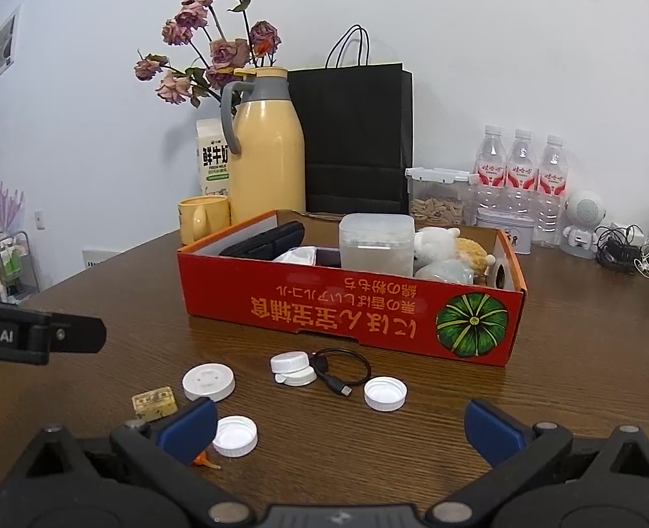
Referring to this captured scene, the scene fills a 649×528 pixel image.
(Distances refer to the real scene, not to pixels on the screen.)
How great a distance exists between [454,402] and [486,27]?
733mm

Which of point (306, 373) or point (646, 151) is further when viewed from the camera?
point (646, 151)

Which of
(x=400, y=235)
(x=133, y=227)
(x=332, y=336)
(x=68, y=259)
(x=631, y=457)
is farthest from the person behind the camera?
(x=68, y=259)

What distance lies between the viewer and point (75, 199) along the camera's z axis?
1229 mm

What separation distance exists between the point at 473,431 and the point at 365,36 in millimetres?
811

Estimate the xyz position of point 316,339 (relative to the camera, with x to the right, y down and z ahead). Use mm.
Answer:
(-8, 67, 337)

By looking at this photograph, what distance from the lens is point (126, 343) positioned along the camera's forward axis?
335mm

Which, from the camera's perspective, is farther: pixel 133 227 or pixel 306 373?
pixel 133 227

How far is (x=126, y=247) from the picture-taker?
3.881ft

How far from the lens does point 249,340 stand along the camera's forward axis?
339 mm

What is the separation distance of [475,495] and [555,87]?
31.67 inches

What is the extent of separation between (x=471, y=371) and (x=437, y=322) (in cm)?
5.0

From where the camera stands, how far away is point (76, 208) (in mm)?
1240

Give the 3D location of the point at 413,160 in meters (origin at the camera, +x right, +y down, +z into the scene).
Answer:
(0.183, -0.220, 0.764)

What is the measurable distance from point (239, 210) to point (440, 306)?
0.46 metres

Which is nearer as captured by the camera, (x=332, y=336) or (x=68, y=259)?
(x=332, y=336)

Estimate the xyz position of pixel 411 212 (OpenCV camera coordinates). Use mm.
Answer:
(157, -95, 679)

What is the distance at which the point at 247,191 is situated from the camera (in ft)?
2.10

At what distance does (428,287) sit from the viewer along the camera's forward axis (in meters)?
0.29

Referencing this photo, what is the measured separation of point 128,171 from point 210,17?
0.54 m

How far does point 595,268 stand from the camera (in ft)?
1.80

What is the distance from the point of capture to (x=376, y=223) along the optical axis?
1.067 ft

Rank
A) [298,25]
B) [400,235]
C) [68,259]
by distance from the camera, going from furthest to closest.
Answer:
[68,259] > [298,25] > [400,235]
